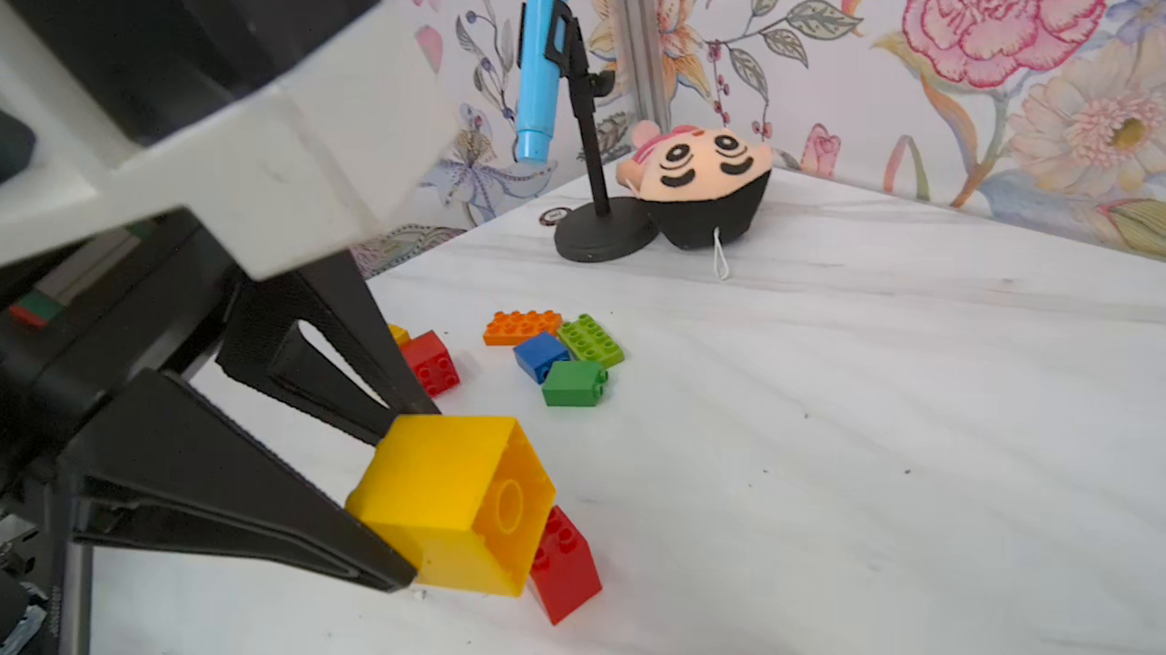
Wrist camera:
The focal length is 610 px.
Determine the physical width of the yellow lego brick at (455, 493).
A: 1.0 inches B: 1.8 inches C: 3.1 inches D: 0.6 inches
B
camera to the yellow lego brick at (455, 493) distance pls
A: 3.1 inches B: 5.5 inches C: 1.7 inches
B
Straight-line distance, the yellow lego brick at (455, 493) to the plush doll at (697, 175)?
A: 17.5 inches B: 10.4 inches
A
